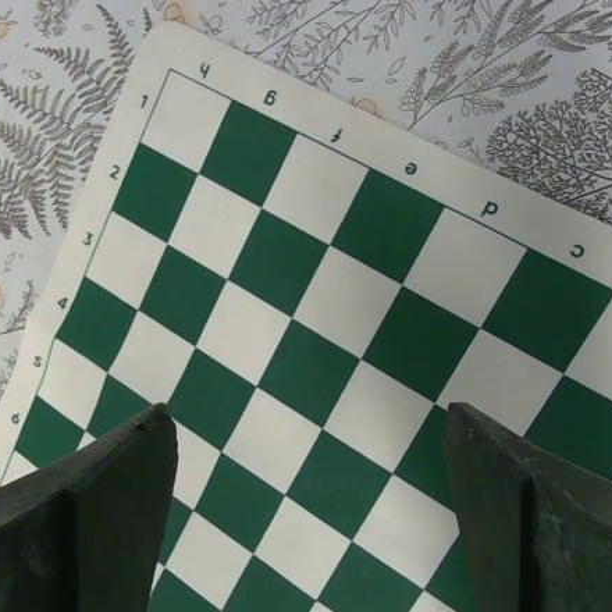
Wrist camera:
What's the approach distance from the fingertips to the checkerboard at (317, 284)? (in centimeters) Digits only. 11.1
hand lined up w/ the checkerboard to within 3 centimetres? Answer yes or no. no
